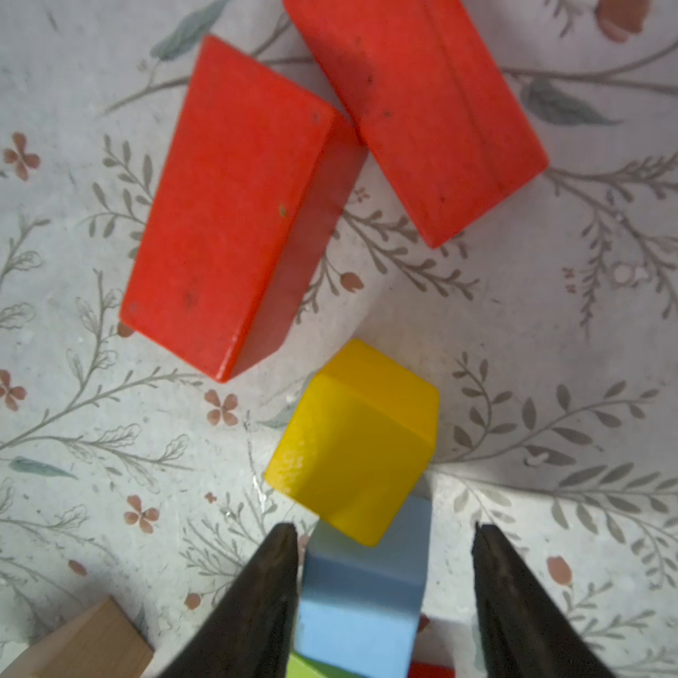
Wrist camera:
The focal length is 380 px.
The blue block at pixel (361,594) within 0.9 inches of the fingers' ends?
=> Yes.
